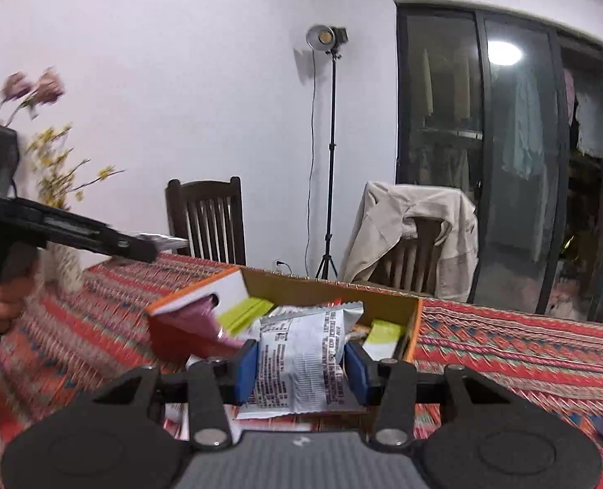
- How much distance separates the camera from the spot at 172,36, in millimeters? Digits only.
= 848
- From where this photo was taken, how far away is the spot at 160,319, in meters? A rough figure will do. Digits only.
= 0.35
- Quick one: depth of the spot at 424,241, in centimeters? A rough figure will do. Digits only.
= 121
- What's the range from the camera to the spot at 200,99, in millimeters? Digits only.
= 1051
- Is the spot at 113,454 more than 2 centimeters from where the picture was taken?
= Yes.
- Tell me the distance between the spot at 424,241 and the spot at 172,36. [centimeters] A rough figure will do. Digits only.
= 127
